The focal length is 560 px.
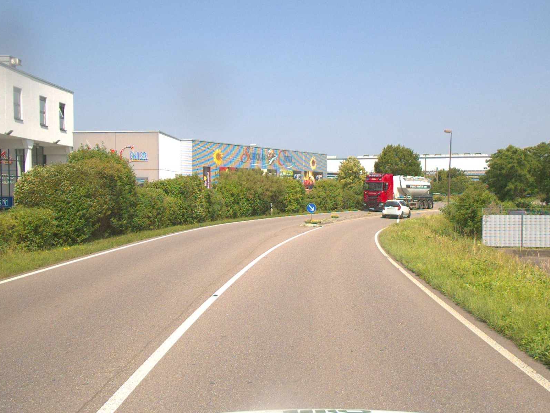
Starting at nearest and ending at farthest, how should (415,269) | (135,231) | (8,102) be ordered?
1. (415,269)
2. (135,231)
3. (8,102)

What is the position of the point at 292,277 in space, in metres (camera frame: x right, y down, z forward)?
(0.37, 1.41, 11.49)

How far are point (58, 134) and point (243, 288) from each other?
133 feet

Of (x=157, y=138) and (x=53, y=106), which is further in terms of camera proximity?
(x=157, y=138)

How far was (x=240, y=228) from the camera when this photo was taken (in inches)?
1169

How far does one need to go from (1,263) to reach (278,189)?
34502 mm

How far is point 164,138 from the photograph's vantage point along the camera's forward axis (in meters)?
50.1

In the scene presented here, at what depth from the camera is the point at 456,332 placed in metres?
6.84

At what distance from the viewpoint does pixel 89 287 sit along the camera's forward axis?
32.2ft

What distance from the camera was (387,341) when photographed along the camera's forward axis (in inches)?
250

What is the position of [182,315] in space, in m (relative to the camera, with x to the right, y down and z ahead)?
(-1.23, 1.39, 7.47)

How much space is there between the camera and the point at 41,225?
590 inches

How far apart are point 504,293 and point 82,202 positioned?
13405 mm

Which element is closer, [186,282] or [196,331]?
[196,331]

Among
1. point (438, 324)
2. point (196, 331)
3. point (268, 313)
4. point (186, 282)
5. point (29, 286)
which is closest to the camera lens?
point (196, 331)

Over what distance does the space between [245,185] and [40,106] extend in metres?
16.8

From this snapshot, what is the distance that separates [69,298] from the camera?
8.75 meters

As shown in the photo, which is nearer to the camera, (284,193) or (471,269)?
(471,269)

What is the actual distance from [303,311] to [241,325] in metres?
1.37

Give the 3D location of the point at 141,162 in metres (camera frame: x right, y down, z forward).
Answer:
(-11.54, -3.64, 48.47)

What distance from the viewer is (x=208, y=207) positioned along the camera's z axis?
34.2 m

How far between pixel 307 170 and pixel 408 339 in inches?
2743

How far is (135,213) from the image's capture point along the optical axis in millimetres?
23091
